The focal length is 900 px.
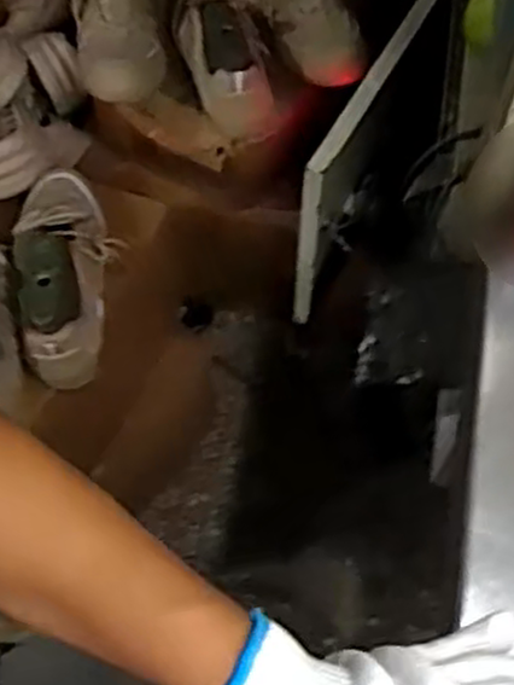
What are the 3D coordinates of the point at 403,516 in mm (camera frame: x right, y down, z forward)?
(191, 224, 1162)

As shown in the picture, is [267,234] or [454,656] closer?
[454,656]

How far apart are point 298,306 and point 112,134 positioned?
1.179ft

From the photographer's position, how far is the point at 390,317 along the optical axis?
837 millimetres

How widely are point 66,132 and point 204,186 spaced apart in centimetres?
19.0

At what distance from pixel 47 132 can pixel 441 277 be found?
1.877 feet

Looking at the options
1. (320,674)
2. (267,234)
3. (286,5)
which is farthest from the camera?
(267,234)

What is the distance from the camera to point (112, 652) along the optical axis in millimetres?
440

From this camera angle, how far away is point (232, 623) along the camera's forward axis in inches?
17.18

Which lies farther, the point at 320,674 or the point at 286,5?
the point at 286,5

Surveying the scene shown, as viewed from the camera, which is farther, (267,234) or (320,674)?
(267,234)

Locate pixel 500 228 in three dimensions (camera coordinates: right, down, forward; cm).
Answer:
(17.7, -8.3, 63.9)

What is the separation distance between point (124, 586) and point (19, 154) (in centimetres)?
72.4

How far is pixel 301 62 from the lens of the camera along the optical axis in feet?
3.43

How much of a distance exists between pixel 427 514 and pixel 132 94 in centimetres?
62.8

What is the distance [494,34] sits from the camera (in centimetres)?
88.1

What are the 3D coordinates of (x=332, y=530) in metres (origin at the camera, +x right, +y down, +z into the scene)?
(0.102, 0.249, 1.200)

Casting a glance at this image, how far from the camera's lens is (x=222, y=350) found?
4.438ft

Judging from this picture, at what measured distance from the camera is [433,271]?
0.83m

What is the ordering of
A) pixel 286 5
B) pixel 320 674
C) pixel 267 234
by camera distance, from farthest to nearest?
pixel 267 234
pixel 286 5
pixel 320 674

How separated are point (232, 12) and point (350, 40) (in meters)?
0.14

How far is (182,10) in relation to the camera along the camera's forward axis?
1.07 metres

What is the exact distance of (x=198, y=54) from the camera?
3.369 ft
